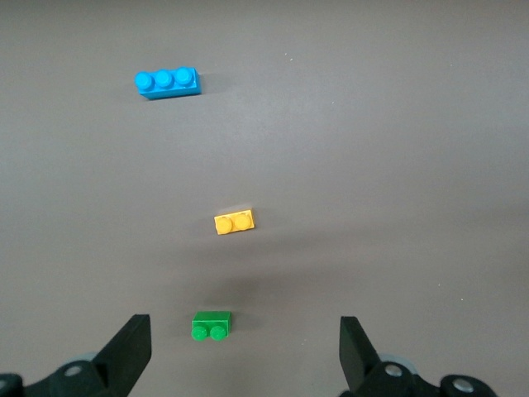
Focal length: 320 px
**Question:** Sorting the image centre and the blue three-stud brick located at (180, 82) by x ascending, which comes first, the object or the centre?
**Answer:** the object

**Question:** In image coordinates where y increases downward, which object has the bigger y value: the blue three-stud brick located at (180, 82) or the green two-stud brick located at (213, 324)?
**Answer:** the green two-stud brick

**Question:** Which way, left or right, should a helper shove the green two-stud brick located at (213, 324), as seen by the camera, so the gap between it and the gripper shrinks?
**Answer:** right

